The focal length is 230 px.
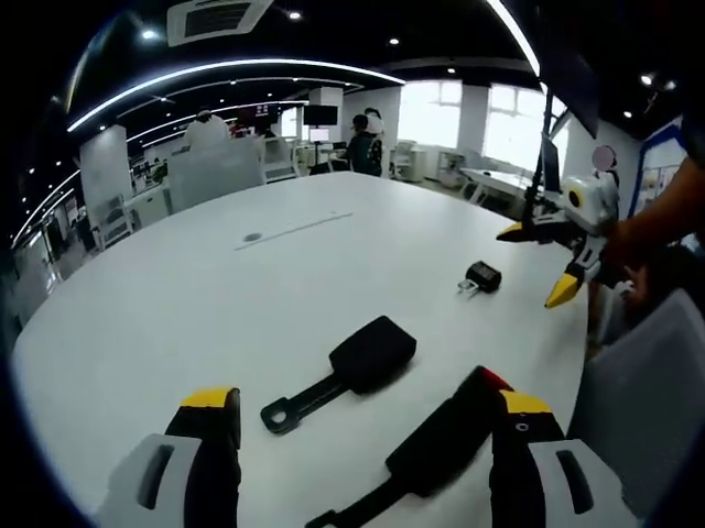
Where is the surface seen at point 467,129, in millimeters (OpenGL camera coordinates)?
(2080, 2996, -3590)

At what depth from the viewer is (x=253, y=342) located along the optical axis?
239mm

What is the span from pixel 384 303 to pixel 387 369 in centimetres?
10.9

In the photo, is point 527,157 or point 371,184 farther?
point 527,157

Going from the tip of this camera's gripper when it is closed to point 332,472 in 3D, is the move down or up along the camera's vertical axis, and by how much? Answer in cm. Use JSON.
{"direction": "down", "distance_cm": 9.4}

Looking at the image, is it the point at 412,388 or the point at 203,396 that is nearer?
the point at 203,396

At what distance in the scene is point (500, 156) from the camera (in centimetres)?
341.4

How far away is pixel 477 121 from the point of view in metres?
3.368

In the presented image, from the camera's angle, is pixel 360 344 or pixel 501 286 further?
pixel 501 286

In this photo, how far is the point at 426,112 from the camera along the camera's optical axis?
13.246 feet

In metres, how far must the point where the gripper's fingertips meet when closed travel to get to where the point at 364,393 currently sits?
0.097

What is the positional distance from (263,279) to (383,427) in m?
0.268

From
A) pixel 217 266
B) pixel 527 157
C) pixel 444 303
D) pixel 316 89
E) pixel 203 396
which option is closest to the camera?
pixel 203 396

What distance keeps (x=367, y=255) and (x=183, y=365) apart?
328 mm

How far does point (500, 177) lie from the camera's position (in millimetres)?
1847

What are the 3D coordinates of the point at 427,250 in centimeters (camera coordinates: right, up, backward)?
(12.3, 5.5, -42.6)

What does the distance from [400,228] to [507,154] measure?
4.433m

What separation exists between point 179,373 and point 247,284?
173 millimetres

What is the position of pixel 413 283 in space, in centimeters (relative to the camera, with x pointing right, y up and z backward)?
(7.5, -0.6, -34.1)

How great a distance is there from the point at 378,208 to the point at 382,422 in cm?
54.1

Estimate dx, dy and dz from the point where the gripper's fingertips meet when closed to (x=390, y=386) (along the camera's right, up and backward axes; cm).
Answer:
(2.3, -4.4, -9.0)

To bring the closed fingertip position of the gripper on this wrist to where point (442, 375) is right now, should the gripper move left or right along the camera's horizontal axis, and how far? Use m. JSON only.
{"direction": "right", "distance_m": 0.078}

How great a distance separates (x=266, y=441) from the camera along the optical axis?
0.151 metres

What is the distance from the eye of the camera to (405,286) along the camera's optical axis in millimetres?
333

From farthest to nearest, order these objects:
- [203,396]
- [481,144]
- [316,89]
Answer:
[316,89] > [481,144] > [203,396]

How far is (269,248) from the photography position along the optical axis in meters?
0.415

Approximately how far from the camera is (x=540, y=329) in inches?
10.21
